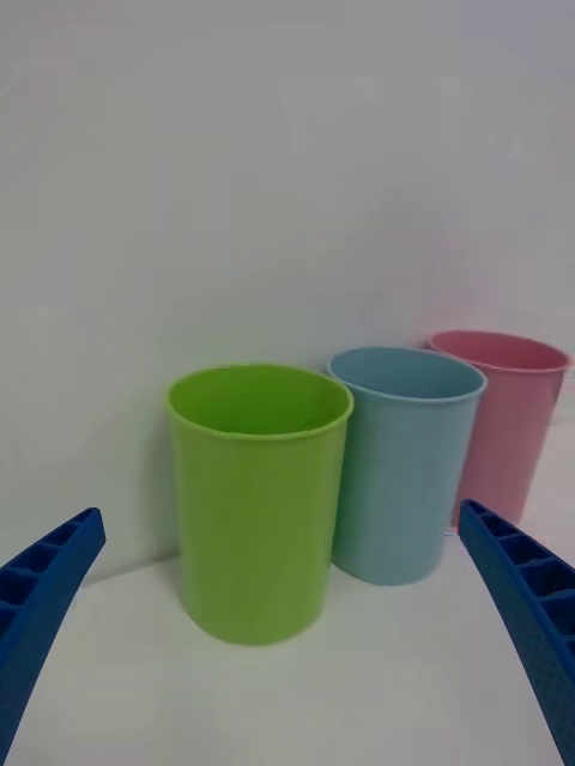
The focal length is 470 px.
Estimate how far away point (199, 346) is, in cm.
47.1
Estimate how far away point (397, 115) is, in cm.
49.8
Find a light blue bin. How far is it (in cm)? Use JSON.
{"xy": [410, 429], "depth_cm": 43.0}
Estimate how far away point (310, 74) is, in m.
0.444
